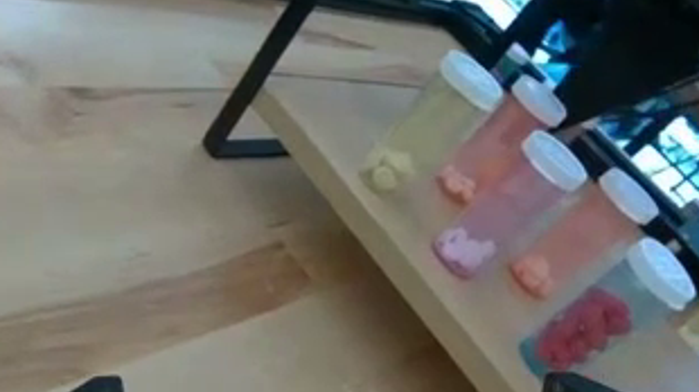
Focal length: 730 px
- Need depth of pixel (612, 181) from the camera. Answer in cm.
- Approx. 32.1 cm
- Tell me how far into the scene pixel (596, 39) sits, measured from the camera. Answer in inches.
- Approx. 13.7 in
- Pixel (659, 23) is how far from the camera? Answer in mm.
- Approx. 331 mm
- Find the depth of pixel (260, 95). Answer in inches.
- Approx. 12.9 in
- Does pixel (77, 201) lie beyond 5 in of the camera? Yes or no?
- Yes
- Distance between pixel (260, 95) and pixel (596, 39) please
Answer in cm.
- Approx. 15.1 cm
